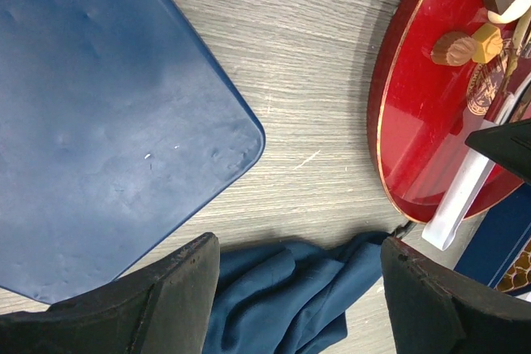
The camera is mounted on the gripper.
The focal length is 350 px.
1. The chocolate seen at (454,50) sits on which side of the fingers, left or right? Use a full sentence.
The lateral correction needed for the chocolate seen at (454,50) is to the right.
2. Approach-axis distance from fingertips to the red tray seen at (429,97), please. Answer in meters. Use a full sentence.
Along the tool axis, the red tray seen at (429,97) sits beyond the tool tip by 0.175 m.
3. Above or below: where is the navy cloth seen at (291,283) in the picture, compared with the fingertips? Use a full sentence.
In the picture, the navy cloth seen at (291,283) is below the fingertips.
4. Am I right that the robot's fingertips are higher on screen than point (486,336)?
Yes.
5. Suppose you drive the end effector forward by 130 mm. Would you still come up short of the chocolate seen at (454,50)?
yes
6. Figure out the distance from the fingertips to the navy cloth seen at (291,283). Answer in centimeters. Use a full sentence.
The gap between the jaw tips and the navy cloth seen at (291,283) is about 16.3 cm.
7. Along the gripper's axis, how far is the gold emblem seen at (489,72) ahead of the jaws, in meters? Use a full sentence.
The fingertips would come level with the gold emblem seen at (489,72) after a forward move of 0.205 m.
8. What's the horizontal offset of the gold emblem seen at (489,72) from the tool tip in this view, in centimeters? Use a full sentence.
To be in line with the gold emblem seen at (489,72), the fingertips should slide 17.0 cm right.
